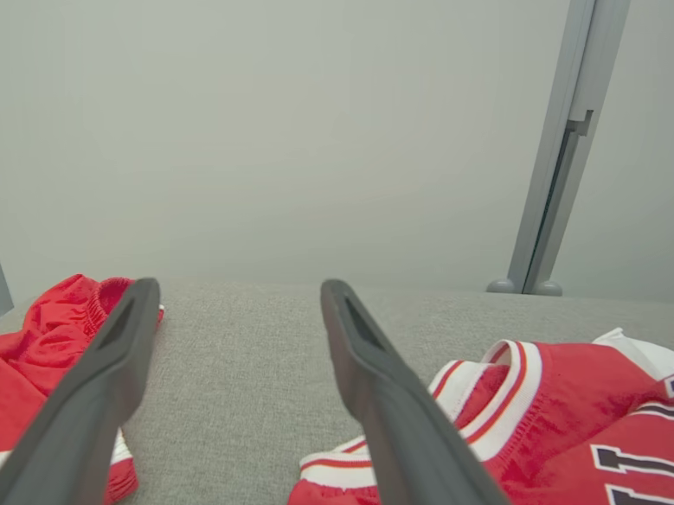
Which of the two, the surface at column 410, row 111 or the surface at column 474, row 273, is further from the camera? The surface at column 474, row 273.
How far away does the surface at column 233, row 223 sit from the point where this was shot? Roughly 720 millimeters.
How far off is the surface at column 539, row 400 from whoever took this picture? Roughly 251 millimeters.
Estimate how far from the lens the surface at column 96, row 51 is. Roughly 604 millimeters.
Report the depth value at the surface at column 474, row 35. Roughly 604 millimeters.
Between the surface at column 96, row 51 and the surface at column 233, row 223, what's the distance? Roughly 347 millimeters.
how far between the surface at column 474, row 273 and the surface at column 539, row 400 Roughly 512 millimeters.
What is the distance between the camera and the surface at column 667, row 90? Roughly 633 millimeters.
